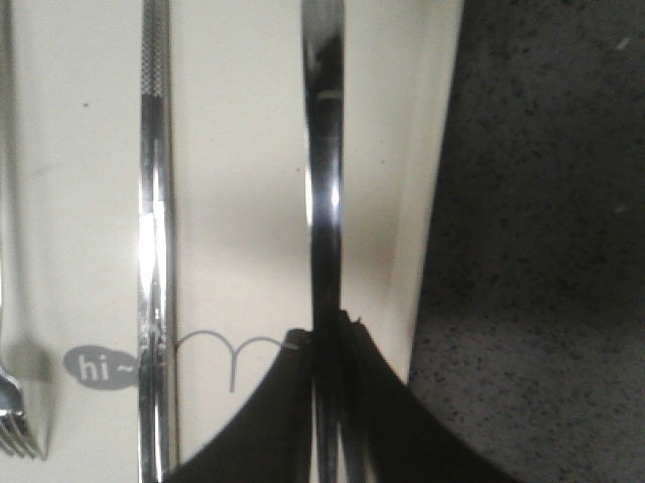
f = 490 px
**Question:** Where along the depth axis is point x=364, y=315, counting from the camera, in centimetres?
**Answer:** 17.7 centimetres

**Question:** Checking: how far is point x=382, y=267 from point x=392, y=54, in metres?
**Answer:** 0.070 metres

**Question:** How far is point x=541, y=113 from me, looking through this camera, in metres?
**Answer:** 0.160 metres

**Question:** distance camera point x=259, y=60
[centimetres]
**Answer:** 16.5 centimetres

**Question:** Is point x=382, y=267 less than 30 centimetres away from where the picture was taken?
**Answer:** Yes

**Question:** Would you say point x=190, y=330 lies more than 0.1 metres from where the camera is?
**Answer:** Yes

